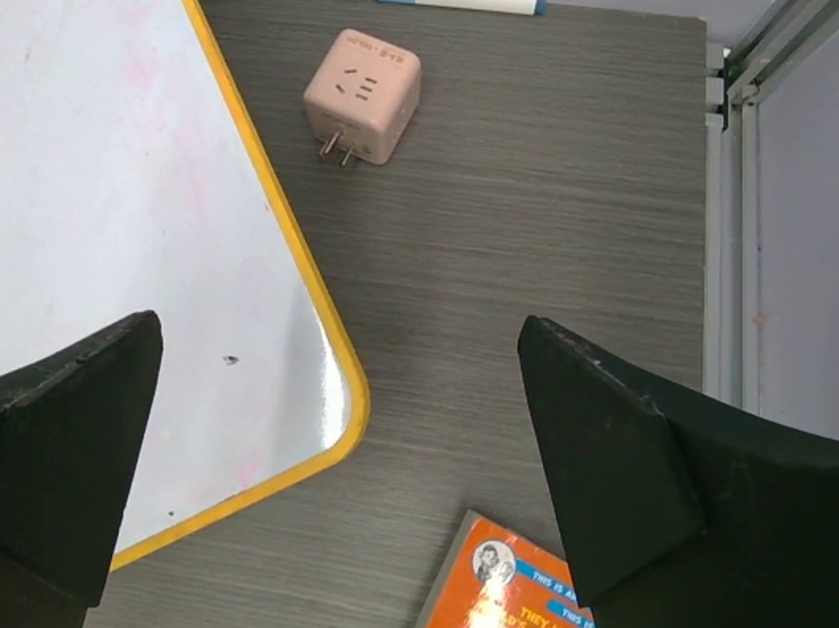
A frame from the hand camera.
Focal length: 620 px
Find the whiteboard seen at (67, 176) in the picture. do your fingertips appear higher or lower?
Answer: Lower.
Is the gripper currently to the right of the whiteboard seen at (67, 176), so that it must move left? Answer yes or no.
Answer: Yes
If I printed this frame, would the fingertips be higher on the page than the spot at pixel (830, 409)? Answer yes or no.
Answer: Yes.
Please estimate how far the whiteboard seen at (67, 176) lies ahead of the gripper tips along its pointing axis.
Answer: Approx. 149 mm.
